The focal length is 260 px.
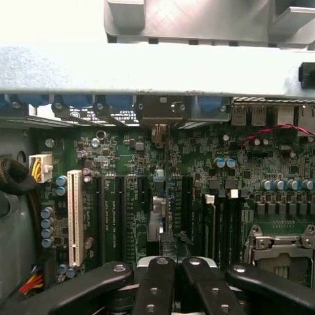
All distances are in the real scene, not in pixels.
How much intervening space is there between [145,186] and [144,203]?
0.70 inches

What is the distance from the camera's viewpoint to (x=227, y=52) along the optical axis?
8.7cm

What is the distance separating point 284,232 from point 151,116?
0.20 metres

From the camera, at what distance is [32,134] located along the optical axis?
23.4 centimetres

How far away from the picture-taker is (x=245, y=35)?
252 millimetres

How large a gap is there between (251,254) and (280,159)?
95 millimetres

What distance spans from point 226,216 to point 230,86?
177 mm

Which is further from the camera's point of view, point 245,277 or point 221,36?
point 221,36

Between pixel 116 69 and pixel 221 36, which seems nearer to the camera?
pixel 116 69

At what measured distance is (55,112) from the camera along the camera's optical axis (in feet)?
0.42

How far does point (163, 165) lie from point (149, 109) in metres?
0.12

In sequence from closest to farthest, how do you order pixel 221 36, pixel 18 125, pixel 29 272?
pixel 18 125 → pixel 29 272 → pixel 221 36

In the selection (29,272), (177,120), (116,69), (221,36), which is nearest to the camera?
(116,69)

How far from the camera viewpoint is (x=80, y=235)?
23.5 cm

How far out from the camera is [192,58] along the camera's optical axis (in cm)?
8.7

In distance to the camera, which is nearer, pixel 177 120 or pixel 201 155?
pixel 177 120

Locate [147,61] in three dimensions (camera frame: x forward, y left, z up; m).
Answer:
(0.087, 0.003, 0.032)

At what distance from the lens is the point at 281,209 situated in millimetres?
242

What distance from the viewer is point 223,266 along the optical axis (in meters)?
0.24

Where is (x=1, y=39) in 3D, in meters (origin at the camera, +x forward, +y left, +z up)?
(0.246, 0.149, 0.112)

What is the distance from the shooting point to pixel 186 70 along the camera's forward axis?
88mm

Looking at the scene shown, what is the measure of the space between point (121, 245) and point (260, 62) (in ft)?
0.68

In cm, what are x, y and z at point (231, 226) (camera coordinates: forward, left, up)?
(24.3, -7.1, -6.6)
